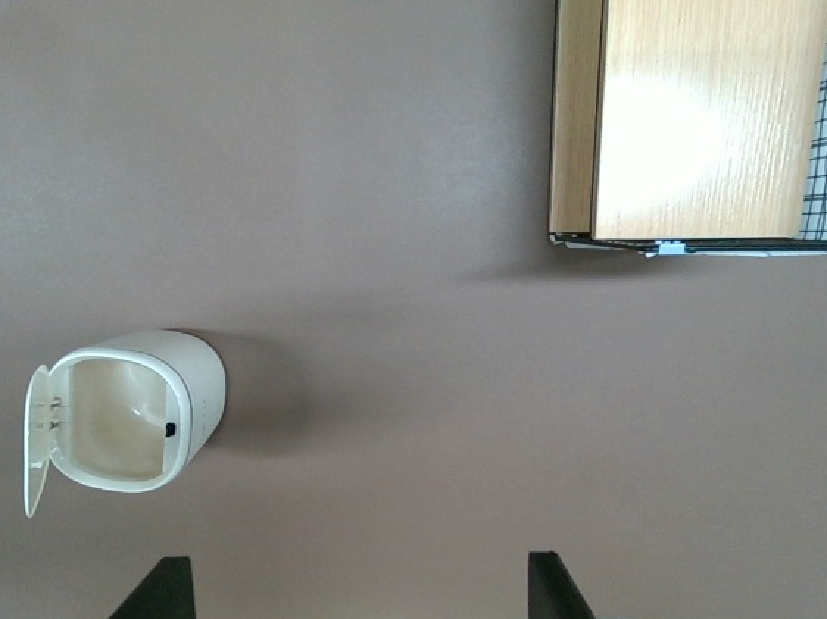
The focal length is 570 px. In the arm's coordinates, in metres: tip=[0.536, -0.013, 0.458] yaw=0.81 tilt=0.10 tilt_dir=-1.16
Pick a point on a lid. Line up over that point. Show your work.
Lid: pixel (40, 405)
Spot straight below the gripper: (411, 308)
Error right in the picture ≈ -0.314 m
Error up in the picture ≈ -0.056 m
Picture right, in the arm's axes = (cos(yaw), sin(yaw)) = (cos(0.81), sin(0.81)) = (0.689, 0.724)
Picture up, in the arm's axes = (-sin(yaw), cos(yaw)) = (-0.724, 0.689)
Move = error right × picture right + error up × picture up = -0.314 × (0.689, 0.724) + (-0.056) × (-0.724, 0.689) = (-0.176, -0.266) m
Goal = tip + move = (0.536, -0.013) + (-0.176, -0.266) = (0.360, -0.279) m
Distance to move = √((-0.176)² + (-0.266)²) = 0.319 m
Lined up already (within 0.02 m)? 0.319 ≥ 0.02, so no
